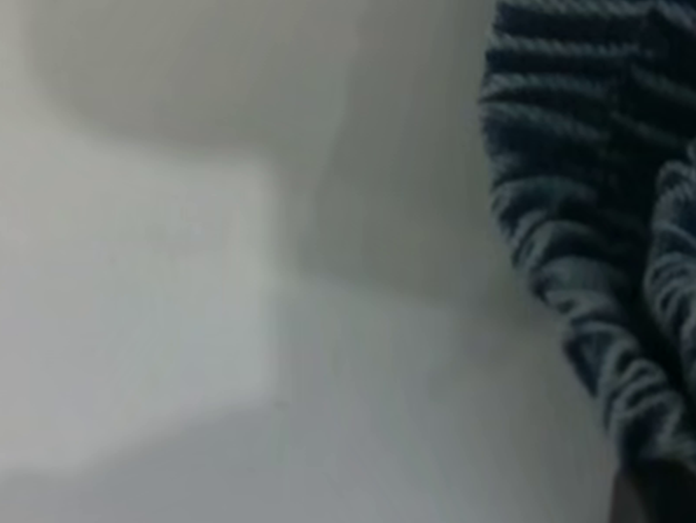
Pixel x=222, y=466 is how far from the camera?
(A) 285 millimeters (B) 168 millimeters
B
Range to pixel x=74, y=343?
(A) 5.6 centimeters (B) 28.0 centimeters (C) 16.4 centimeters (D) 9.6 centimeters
C
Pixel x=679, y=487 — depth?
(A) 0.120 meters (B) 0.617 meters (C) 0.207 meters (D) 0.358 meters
A
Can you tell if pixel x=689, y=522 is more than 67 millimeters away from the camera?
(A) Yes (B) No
A
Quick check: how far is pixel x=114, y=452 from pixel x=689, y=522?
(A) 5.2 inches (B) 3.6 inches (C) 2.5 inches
B
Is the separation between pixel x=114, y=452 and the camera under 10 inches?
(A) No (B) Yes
B
